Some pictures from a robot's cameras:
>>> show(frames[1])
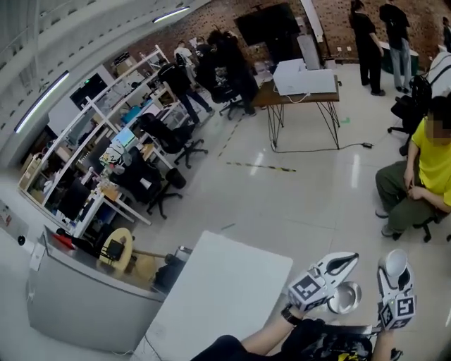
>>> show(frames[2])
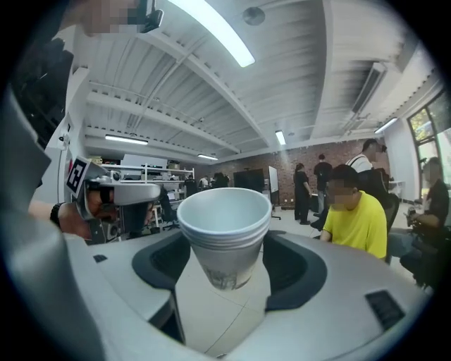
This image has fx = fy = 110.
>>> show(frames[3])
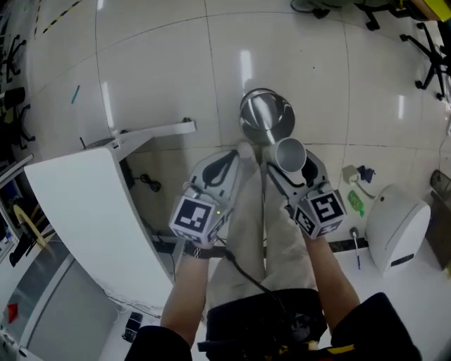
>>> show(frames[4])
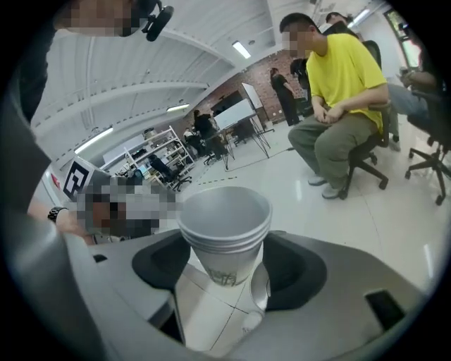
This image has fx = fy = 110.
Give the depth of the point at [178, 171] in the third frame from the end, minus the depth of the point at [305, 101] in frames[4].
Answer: 1.66 metres
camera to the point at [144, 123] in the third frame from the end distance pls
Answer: 2.25 metres
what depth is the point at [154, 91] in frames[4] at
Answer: 2.32 metres
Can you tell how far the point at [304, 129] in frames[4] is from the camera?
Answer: 0.60 metres
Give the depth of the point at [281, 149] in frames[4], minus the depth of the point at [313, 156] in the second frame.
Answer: -1.64 metres
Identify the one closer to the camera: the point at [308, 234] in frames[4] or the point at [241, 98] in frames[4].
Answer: the point at [308, 234] in frames[4]
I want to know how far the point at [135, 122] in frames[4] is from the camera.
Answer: 2.82 metres
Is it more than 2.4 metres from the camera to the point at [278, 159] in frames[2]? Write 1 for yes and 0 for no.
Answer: 1
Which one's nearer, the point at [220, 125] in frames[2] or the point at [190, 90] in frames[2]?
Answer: the point at [190, 90] in frames[2]
